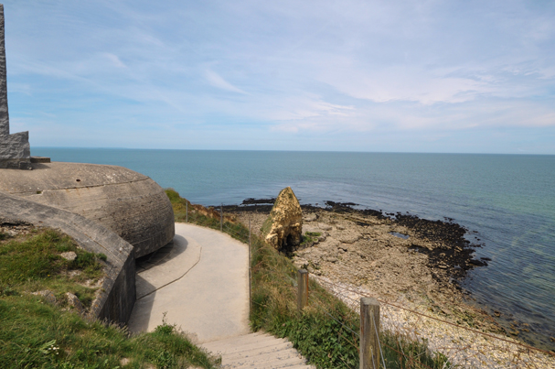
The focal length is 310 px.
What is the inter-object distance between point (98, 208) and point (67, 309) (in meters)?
5.21

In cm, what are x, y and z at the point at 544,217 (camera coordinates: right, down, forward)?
(3214, 396, 3589)

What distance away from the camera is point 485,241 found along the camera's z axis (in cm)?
2685

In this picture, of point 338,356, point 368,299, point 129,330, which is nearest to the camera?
point 368,299

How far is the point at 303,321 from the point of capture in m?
6.77

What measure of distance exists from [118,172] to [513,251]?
2838 cm

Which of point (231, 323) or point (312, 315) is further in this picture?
point (231, 323)

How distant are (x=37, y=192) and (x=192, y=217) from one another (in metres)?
10.7

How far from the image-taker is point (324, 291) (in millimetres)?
11199

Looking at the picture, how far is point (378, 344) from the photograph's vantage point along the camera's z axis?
448 cm

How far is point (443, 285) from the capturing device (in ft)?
58.9

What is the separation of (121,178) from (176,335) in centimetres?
742

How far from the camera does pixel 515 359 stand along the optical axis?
35.6 feet

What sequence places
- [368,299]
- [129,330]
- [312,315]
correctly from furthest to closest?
1. [129,330]
2. [312,315]
3. [368,299]

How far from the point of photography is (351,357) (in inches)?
212

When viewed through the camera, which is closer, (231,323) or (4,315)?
(4,315)

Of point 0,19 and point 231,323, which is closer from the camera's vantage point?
point 231,323

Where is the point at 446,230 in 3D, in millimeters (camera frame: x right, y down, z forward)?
(16710, 4498, 29877)

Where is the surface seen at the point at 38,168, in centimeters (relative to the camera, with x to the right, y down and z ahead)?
(-818, -58, 1091)

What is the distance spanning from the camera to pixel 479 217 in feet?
118

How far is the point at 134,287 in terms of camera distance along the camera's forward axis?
9580 millimetres

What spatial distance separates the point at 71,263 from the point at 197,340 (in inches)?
134

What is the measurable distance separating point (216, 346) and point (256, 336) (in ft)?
3.12
